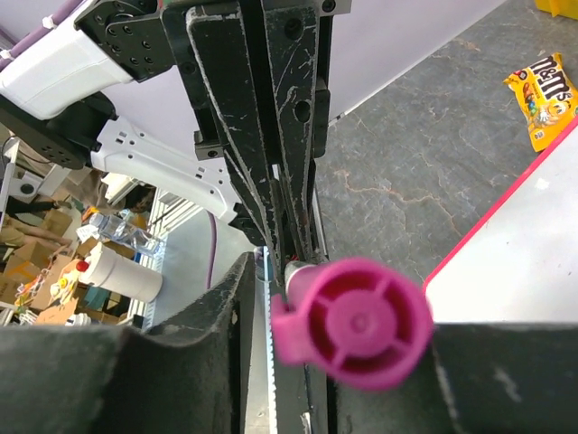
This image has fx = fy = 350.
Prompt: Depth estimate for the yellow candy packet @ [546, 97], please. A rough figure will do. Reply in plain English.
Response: The yellow candy packet @ [546, 97] sits about 0.41m away.

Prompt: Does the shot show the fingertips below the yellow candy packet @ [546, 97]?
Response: Yes.

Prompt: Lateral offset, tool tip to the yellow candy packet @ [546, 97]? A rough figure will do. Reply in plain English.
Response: Probably 0.31m right.

